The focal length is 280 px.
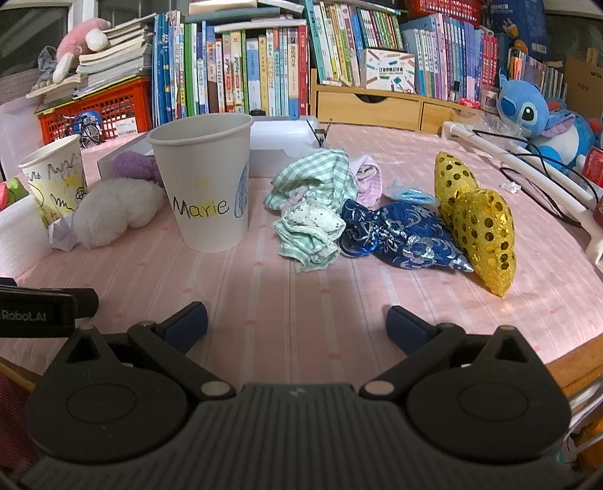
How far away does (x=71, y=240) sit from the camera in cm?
19.3

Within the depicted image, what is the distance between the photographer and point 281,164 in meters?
0.297

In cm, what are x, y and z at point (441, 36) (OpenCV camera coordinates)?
(33.1, -47.3, 46.0)

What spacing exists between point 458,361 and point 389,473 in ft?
0.191

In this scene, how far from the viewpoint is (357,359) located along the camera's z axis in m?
0.131

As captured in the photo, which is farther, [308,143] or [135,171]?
[308,143]

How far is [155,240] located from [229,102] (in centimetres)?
48.3

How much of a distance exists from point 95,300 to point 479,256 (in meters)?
0.246

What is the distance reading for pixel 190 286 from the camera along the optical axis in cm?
17.0

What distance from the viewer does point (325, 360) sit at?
0.131 meters

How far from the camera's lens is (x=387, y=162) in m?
0.371

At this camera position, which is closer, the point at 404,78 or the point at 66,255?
the point at 66,255

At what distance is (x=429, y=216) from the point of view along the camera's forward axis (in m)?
0.193

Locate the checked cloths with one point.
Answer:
(312,210)

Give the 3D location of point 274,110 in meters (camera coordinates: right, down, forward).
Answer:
(-0.057, -0.300, 0.598)

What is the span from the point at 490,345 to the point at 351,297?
4.10 inches

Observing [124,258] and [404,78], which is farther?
[404,78]

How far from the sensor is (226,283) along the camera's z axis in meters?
0.173
